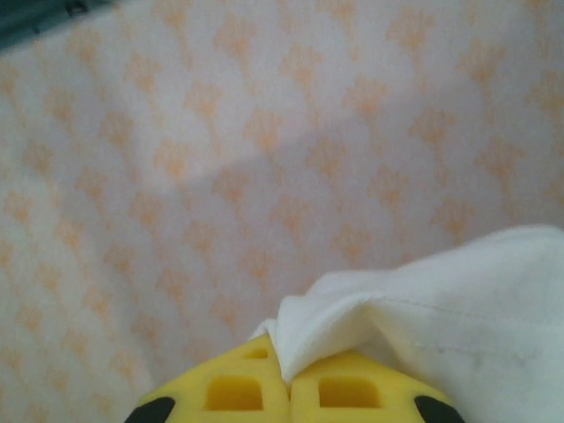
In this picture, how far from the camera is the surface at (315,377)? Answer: 7.0 centimetres.
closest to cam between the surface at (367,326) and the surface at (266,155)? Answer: The surface at (367,326).
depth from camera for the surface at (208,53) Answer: 52.6 centimetres.
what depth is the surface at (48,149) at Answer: 60.4 centimetres.
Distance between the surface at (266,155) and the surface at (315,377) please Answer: 48.8 centimetres.
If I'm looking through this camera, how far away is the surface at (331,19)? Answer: 48.8 centimetres.
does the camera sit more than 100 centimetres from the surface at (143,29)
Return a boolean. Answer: False
